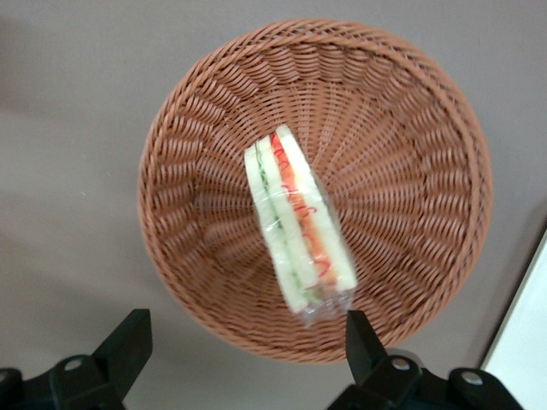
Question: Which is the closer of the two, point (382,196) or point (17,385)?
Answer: point (17,385)

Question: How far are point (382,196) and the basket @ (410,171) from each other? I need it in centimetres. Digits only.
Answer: 3.4

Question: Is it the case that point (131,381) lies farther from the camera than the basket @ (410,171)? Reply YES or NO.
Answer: NO

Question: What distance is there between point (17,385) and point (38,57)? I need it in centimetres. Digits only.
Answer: 32.7

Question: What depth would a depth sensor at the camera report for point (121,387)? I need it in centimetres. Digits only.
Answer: 12.1

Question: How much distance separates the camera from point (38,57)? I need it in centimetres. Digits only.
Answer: 31.5

